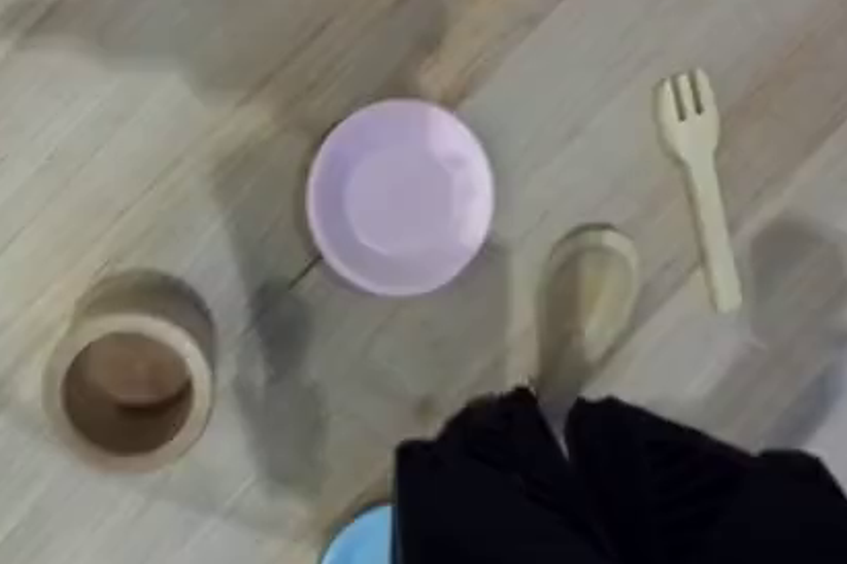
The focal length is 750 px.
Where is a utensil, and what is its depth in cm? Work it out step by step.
Position in the image: (687, 101)
Edge pixels: (679, 75), (731, 308)
Size in pixels = √((731 − 679)² + (308 − 75)²) = 239 px
Real size ≈ 11.1 cm
Depth = focal length × real size ÷ size in pixels = 750 × 11.1 ÷ 239 = 34.8 cm
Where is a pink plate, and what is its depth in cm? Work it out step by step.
Position in the image: (398, 196)
Edge pixels: (400, 99), (400, 295)
Size in pixels = 295 − 99 = 196 px
Real size ≈ 7.9 cm
Depth = focal length × real size ÷ size in pixels = 750 × 7.9 ÷ 196 = 30.2 cm
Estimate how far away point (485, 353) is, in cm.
34.7
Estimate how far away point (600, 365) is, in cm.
35.9
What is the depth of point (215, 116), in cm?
30.2
